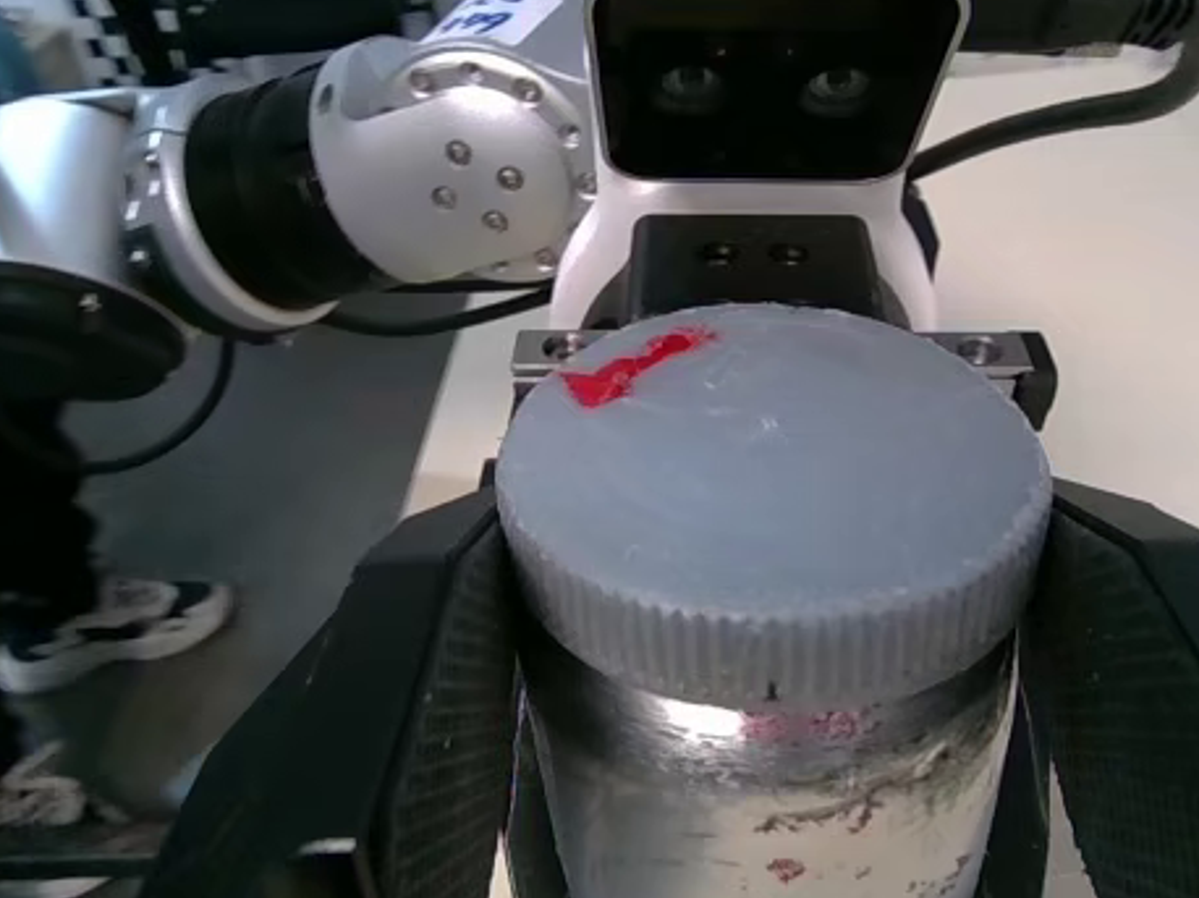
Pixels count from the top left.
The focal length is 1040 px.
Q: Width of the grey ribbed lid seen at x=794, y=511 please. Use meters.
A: Approximately 0.044 m
